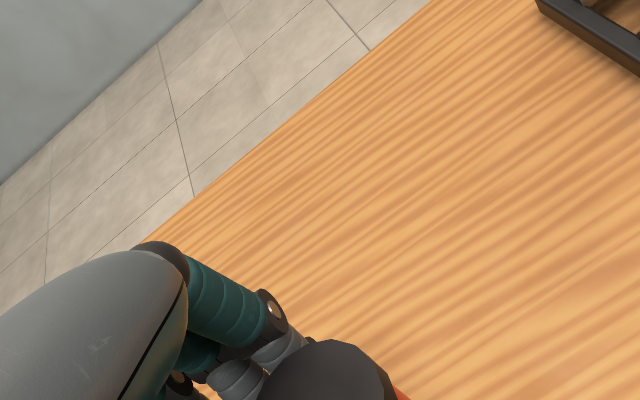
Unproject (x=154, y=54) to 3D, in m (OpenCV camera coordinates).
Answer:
(-0.849, -0.747, 3.035)

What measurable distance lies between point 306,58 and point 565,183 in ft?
6.090

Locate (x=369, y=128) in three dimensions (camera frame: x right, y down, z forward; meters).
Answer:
(0.046, -0.066, 0.547)

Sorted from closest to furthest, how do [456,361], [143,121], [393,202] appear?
[456,361] < [393,202] < [143,121]

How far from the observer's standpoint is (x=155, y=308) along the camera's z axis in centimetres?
11.6

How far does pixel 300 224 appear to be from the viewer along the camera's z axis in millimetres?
533

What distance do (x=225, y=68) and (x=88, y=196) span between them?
2.739 feet

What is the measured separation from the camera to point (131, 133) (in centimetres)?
270.1

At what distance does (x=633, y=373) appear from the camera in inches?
12.52

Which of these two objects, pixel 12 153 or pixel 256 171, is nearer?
pixel 256 171

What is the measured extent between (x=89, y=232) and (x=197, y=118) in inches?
25.55

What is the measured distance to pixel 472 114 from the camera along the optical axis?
0.482m

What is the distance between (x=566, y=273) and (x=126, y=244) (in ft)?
6.743

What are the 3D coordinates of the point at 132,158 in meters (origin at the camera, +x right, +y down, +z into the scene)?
(-0.813, -0.180, 2.564)

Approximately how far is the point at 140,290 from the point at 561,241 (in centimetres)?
32.6

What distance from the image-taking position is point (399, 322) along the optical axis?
41.9cm

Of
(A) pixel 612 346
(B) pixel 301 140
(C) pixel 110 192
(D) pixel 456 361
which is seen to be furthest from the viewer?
(C) pixel 110 192

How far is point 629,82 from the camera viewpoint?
0.413 metres

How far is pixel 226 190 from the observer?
0.628 meters

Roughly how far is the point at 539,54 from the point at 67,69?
3020 millimetres

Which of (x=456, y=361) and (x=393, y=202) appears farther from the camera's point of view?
(x=393, y=202)

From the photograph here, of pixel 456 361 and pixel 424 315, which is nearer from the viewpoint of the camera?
pixel 456 361

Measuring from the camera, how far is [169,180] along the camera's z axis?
7.495ft
